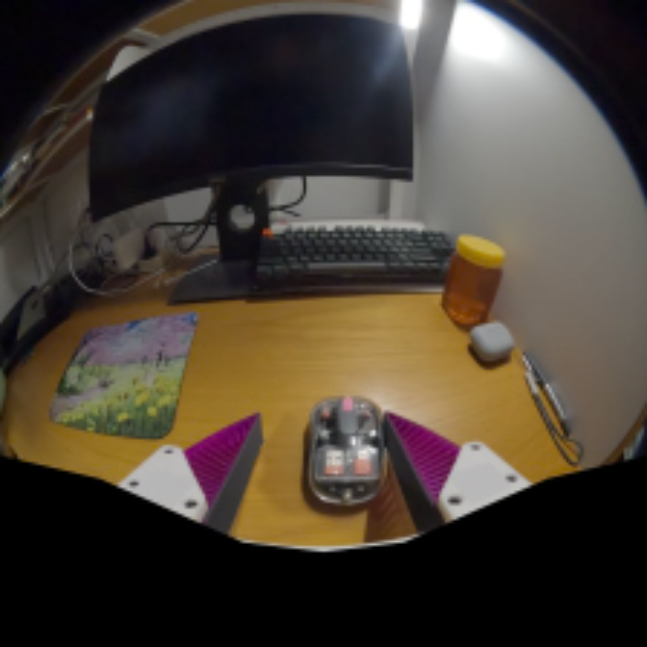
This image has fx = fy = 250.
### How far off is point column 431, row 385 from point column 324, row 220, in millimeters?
About 420 millimeters.

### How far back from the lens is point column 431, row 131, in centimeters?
Around 40.0 centimeters.

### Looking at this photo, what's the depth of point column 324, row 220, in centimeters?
53.0 centimeters, roughly.

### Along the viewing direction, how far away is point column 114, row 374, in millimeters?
245 millimeters or so.

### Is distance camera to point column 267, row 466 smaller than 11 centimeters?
no

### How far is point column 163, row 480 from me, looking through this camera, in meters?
Its depth is about 0.069 meters.

